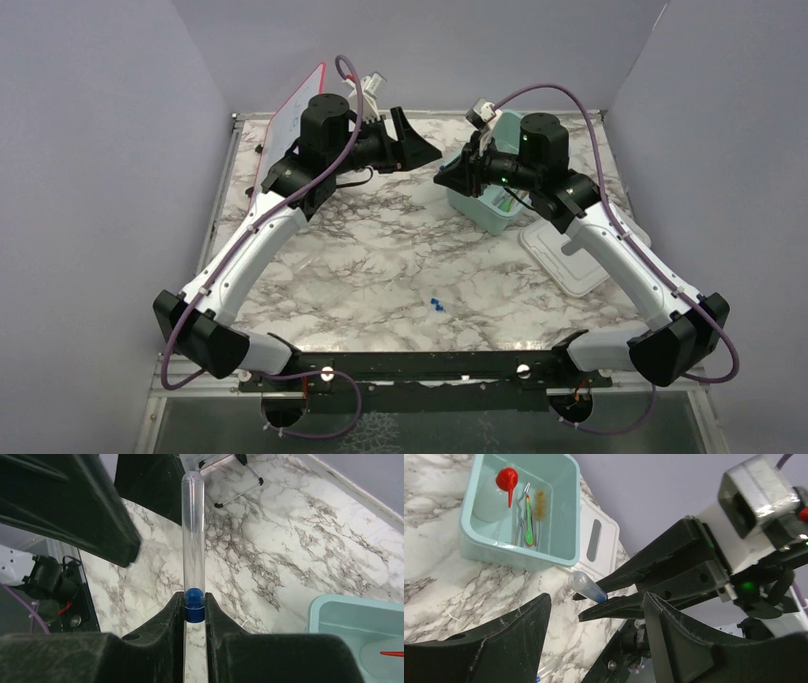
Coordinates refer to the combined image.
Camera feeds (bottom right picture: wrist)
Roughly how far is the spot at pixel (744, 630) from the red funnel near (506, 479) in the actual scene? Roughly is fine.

Approximately 57cm.

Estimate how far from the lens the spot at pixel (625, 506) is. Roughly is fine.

Approximately 77cm.

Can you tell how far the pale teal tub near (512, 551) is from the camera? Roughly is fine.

Approximately 34cm.

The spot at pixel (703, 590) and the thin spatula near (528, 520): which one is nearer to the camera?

The spot at pixel (703, 590).

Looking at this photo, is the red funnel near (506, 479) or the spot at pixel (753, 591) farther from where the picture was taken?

The red funnel near (506, 479).

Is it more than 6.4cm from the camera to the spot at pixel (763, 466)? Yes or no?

Yes.

